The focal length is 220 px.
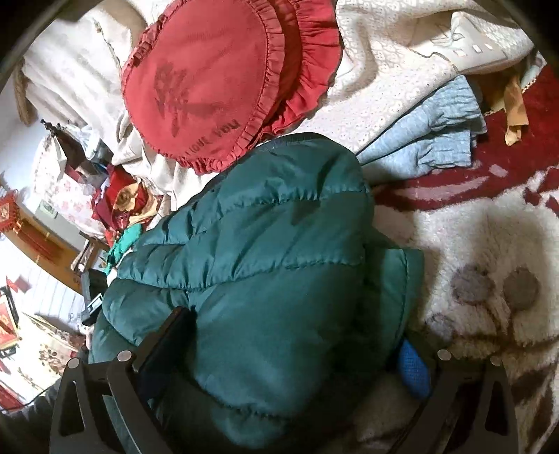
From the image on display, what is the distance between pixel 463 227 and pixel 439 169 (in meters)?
0.07

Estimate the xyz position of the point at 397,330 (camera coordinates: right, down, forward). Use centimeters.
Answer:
(4.9, 3.5, 7.7)

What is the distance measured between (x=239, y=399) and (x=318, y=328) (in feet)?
0.13

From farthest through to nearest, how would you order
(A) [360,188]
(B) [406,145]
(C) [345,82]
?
(C) [345,82]
(B) [406,145]
(A) [360,188]

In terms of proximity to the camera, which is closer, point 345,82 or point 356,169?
point 356,169

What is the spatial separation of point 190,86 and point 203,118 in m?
0.06

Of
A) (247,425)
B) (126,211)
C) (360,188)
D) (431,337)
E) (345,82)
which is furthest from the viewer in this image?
(126,211)

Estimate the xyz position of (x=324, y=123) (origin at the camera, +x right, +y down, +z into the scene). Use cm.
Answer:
(5.0, -14.4, 21.7)

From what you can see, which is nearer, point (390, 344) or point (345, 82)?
point (390, 344)

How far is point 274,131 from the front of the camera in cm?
26.4

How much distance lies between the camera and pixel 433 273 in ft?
0.30

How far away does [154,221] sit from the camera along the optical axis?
484mm

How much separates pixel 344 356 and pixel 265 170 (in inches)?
3.89

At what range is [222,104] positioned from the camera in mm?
236

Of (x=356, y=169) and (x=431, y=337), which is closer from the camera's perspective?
(x=431, y=337)

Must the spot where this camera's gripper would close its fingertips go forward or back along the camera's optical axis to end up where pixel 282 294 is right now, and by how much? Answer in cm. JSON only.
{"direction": "back", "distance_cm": 5.2}

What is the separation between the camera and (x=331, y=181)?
0.10 meters

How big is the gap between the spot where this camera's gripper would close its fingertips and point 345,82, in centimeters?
24.8

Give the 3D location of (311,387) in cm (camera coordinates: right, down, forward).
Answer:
(1.0, 4.7, 6.2)

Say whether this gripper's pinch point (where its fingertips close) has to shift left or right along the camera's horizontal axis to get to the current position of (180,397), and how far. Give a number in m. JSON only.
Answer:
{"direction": "left", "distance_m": 0.043}

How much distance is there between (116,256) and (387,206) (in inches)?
34.57

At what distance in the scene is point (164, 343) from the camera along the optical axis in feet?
0.25

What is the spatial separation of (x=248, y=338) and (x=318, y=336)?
0.97 inches

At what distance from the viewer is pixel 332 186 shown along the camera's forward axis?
101mm

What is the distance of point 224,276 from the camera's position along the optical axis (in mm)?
97

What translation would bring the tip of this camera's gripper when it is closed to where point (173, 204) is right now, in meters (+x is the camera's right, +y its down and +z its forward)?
(-0.278, -0.147, 0.366)

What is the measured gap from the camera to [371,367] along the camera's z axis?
7.6 centimetres
